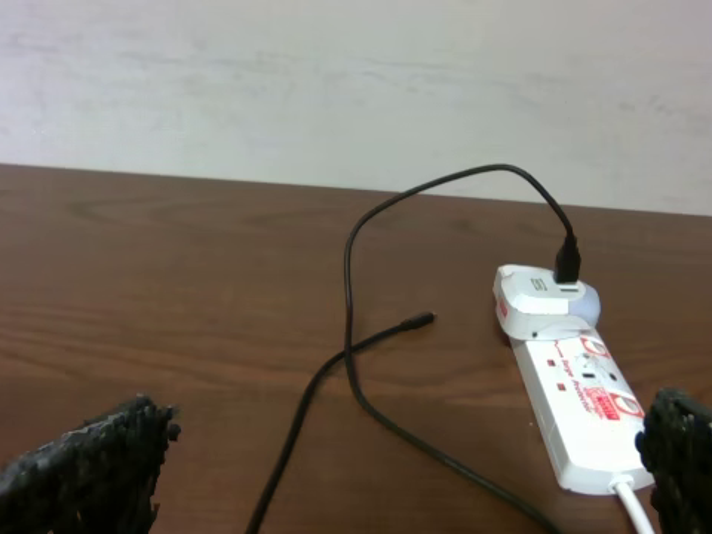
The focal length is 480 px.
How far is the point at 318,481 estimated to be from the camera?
0.891 feet

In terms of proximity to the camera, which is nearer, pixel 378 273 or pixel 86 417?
pixel 86 417

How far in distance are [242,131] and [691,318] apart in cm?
52.0

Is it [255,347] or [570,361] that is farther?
[255,347]

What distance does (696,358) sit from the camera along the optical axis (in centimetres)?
36.1

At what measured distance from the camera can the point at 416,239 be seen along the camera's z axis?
518 millimetres

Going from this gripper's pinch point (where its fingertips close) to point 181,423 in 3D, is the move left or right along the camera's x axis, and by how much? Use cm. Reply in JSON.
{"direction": "left", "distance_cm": 11.4}

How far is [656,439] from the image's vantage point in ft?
0.284

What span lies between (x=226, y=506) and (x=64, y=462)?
8.28 inches

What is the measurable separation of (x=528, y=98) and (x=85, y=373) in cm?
51.4

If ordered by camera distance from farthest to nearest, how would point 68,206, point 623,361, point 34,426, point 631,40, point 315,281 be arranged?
point 68,206
point 631,40
point 315,281
point 623,361
point 34,426

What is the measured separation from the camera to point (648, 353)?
0.364m

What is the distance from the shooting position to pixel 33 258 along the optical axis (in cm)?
46.6

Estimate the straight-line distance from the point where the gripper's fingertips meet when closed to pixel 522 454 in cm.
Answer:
22.7

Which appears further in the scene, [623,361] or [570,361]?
[623,361]

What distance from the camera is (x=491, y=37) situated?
0.519 m

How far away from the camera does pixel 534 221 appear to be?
0.562 m

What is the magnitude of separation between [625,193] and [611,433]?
0.431 m

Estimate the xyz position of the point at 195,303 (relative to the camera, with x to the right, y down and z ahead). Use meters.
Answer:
(-0.133, 0.030, 0.412)

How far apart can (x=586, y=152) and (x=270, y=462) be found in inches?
20.11

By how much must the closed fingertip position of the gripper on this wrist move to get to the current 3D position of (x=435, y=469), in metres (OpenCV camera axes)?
(0.039, 0.083, 0.182)

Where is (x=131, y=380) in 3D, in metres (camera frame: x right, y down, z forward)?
(-0.151, 0.077, 0.336)

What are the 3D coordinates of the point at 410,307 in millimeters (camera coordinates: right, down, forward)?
(47, 35, 413)

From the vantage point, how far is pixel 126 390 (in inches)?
12.92

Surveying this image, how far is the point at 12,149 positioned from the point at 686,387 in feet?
2.511

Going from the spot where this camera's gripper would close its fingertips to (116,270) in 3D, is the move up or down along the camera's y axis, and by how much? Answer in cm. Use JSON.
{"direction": "up", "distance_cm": 3.1}

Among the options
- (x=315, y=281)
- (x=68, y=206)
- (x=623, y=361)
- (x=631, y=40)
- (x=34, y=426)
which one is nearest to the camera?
(x=34, y=426)
